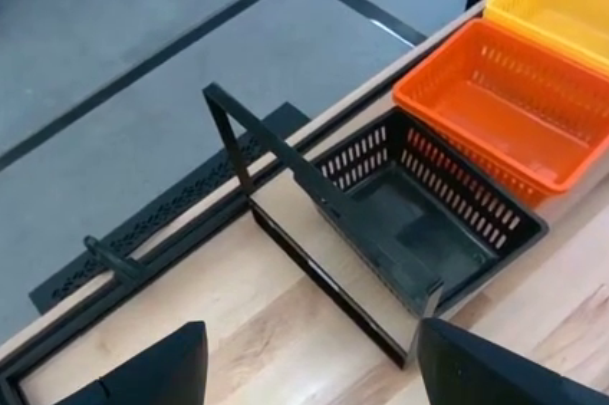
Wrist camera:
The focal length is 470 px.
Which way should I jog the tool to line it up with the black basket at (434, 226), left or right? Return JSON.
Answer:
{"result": "right"}
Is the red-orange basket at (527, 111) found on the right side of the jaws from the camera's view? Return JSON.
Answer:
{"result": true}
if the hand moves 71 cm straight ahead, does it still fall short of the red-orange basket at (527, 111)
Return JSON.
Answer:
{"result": false}
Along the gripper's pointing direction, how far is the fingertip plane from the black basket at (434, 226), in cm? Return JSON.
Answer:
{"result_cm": 29.1}
